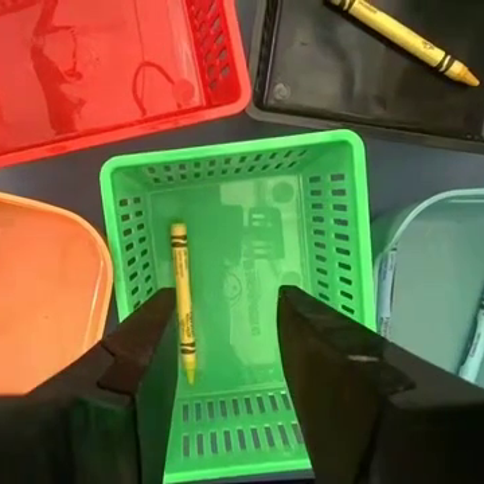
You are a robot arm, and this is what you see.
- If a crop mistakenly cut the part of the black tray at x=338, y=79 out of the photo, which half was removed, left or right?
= right
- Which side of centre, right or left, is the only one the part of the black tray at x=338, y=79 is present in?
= right
